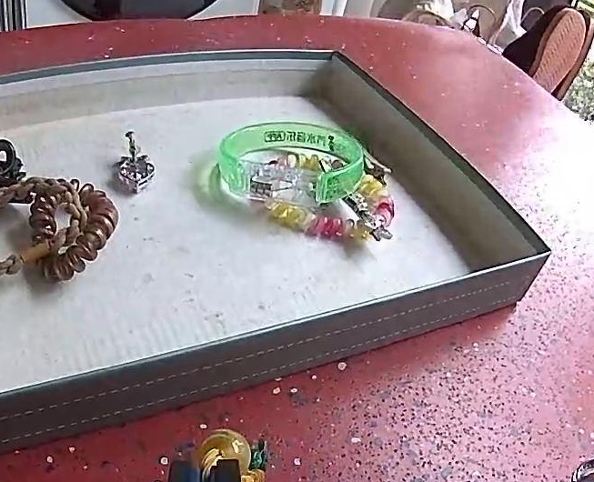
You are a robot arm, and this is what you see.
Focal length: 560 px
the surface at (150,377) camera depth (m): 0.169
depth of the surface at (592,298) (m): 0.308
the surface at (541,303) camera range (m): 0.291
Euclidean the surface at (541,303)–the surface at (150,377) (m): 0.221
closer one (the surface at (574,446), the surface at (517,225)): surface at (574,446)
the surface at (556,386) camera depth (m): 0.247
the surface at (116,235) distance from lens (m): 0.247
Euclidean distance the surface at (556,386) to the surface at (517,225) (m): 0.084
